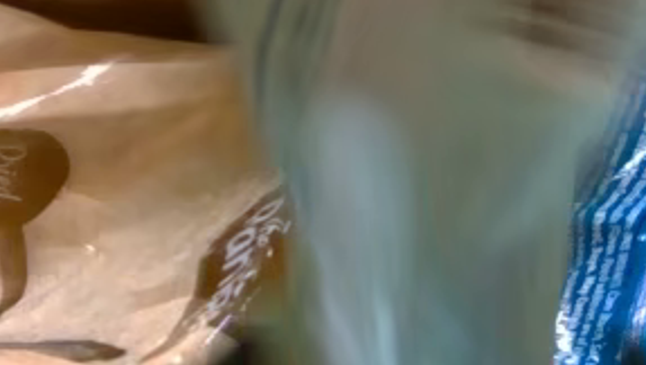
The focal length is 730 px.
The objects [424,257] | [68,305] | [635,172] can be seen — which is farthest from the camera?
[68,305]

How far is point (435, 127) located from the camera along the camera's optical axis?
3.83 inches

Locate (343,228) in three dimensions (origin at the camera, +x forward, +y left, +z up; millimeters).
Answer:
(96, -3, -6)

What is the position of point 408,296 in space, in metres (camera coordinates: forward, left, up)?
(0.093, -0.011, -0.014)

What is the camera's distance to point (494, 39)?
101 millimetres

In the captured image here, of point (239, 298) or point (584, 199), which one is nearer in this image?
point (584, 199)

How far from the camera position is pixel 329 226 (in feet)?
0.317

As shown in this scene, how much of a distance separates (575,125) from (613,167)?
1.8 cm

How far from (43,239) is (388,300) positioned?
0.205 feet

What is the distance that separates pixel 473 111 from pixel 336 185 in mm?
21

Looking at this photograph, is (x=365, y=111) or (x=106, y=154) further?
(x=106, y=154)

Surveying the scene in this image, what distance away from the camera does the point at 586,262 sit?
0.419 ft

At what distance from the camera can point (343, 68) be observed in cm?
10.0

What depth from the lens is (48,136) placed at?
0.429ft

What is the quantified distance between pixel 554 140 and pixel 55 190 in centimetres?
8.1

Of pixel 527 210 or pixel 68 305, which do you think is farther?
pixel 68 305

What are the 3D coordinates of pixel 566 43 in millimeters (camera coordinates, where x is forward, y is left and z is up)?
(101, -35, 20)

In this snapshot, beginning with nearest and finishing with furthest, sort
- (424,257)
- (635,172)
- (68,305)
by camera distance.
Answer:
(424,257) < (635,172) < (68,305)

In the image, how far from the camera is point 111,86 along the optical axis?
0.441ft

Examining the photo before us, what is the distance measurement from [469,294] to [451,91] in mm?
27

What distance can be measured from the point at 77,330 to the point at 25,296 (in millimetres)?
19

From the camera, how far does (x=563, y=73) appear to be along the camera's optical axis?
0.101 m

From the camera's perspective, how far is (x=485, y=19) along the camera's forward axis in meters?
0.100
